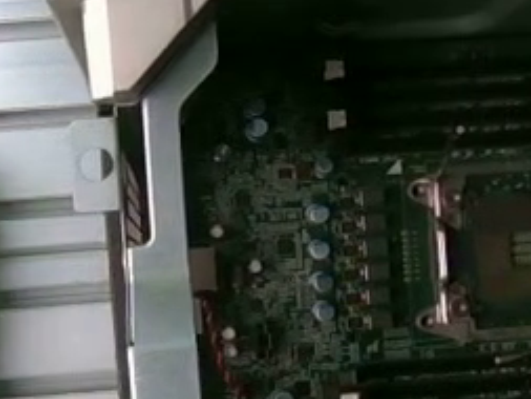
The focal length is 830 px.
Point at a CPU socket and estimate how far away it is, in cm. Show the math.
Pixel: (525, 240)
Endpoints: (516, 163), (528, 337)
Apparent span = √((528 − 516)² + (337 − 163)²) = 174 px
True span ≈ 7.4 cm
Depth = focal length × true span / apparent span = 830 × 7.4 / 174 = 35.3 cm
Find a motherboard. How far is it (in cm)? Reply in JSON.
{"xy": [525, 288], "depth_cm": 35.2}
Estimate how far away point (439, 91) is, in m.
0.35
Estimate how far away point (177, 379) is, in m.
0.20
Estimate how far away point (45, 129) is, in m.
0.37
